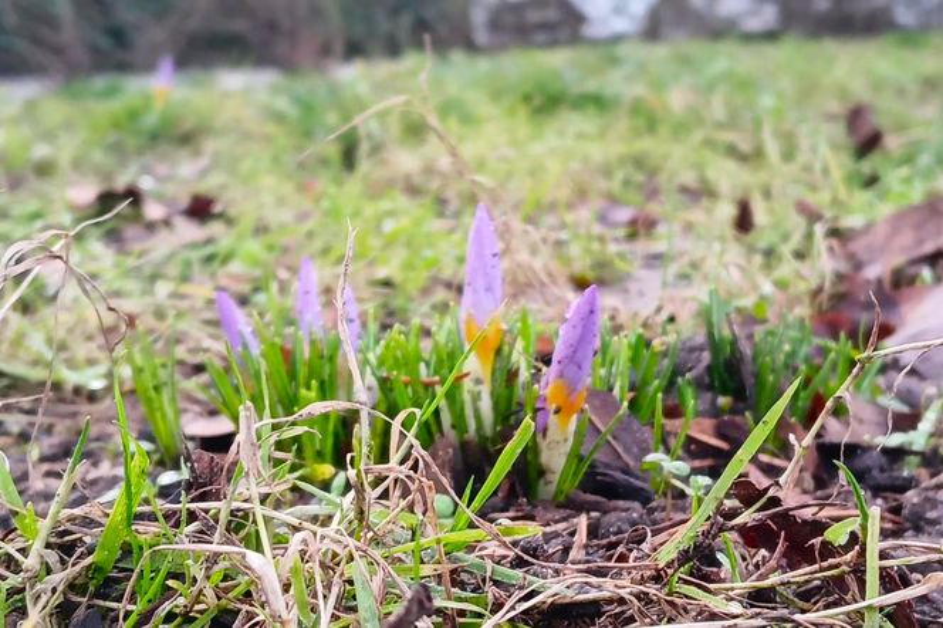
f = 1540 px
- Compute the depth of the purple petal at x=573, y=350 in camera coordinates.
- 43.0 centimeters.
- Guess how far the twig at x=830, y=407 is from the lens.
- 38.4 centimeters.
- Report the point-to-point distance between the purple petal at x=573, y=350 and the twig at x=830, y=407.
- 7.7 centimeters.
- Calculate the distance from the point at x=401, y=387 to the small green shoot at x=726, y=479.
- 11.0 centimeters.
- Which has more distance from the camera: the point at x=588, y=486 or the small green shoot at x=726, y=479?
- The point at x=588, y=486.
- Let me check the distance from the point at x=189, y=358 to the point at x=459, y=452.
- 18.0 centimeters.
